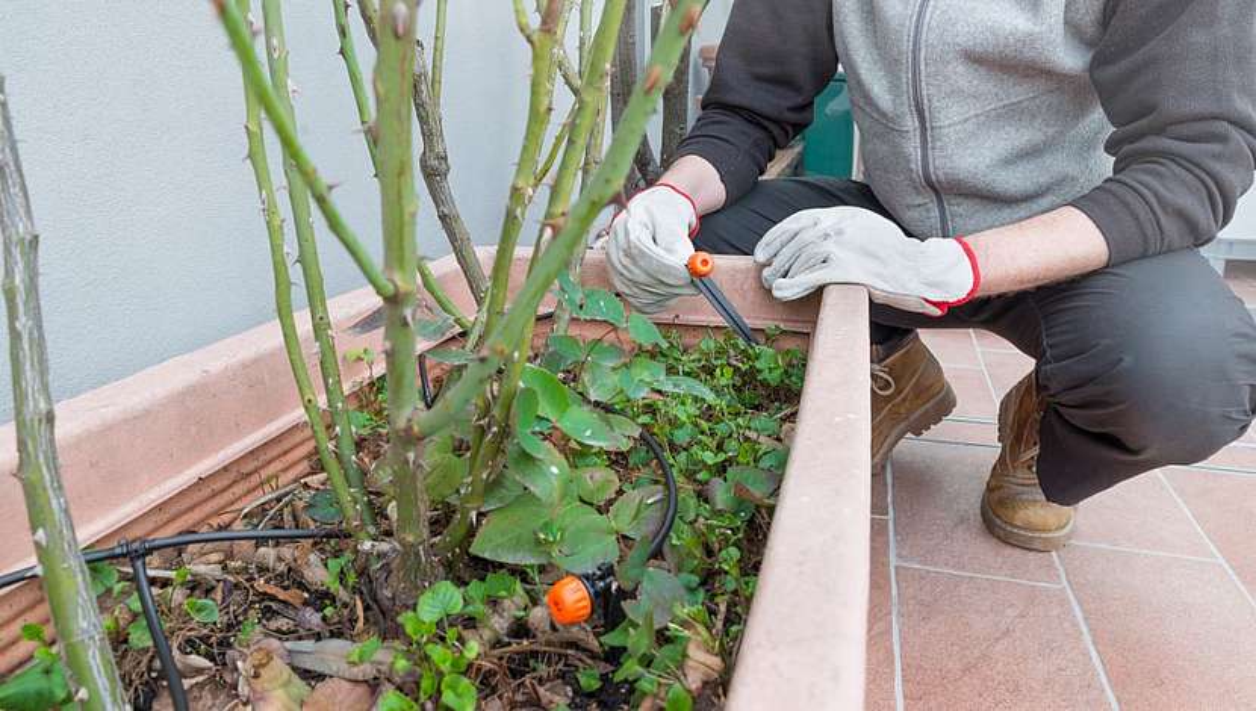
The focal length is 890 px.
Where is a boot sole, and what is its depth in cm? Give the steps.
Location: (1023, 533)
Opposite edges: (981, 519), (1066, 545)
Span in the image = √((1066 - 981)² + (545 - 519)²) = 89 px
Actual span ≈ 9.6 cm
Distance from the camera = focal length × actual span / span in the image = 890 × 9.6 / 89 = 96.0 cm
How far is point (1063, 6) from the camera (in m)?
0.851
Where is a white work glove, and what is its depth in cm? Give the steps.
Location: (866, 260)
Opposite edges: (758, 244), (979, 279)
Span in the image = √((979 - 758)² + (279 - 244)²) = 224 px
Actual span ≈ 19.6 cm
Distance from the camera = focal length × actual span / span in the image = 890 × 19.6 / 224 = 77.9 cm
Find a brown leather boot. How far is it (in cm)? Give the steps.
Location: (1020, 478)
Opposite edges: (1017, 383), (1029, 549)
Span in the image = √((1029 - 1017)² + (549 - 383)²) = 166 px
Actual span ≈ 18.2 cm
Distance from the camera = focal length × actual span / span in the image = 890 × 18.2 / 166 = 97.6 cm
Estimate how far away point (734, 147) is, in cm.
103.4
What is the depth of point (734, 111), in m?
1.069
